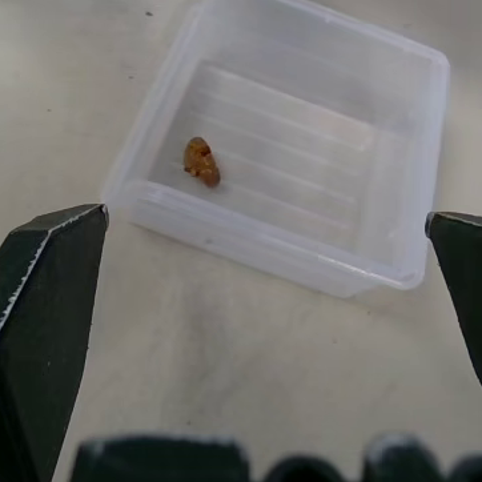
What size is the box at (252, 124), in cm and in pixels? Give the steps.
Physical size ≈ 12.1 cm
Endpoints: (152, 87), (434, 192)
Apparent size = √((434 - 152)² + (192 - 87)²) = 301 px
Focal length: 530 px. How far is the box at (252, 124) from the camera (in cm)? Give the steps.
Distance = focal length · physical size / apparent size = 530 · 12.1 / 301 = 21.3 cm
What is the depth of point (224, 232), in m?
0.19
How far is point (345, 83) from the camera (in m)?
0.24
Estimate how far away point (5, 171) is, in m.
0.19
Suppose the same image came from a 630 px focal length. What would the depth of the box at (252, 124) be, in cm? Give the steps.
Distance = focal length · physical size / apparent size = 630 · 12.1 / 301 = 25.3 cm
